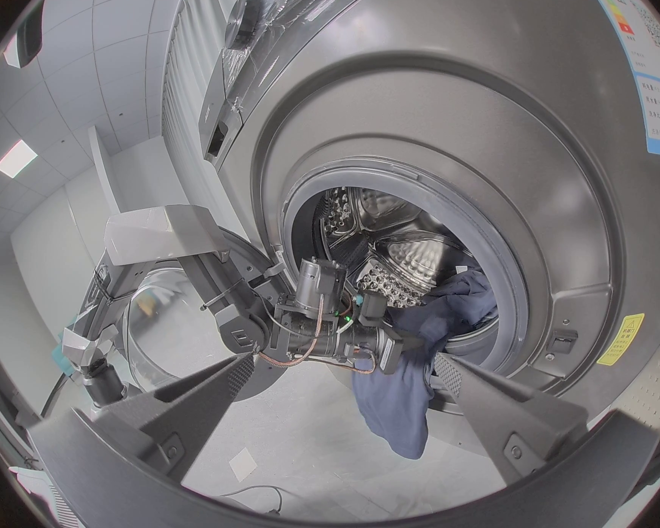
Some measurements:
| the spot at (291,383) distance from lens | 70.1 cm. |
| dist the spot at (364,238) to the spot at (291,383) | 61.2 cm. |
| the spot at (447,340) observed depth | 27.7 cm. |
| the spot at (371,87) depth | 9.4 cm. |
| the spot at (225,147) depth (from camera) | 25.3 cm. |
| the spot at (364,238) distance to camera | 56.8 cm. |
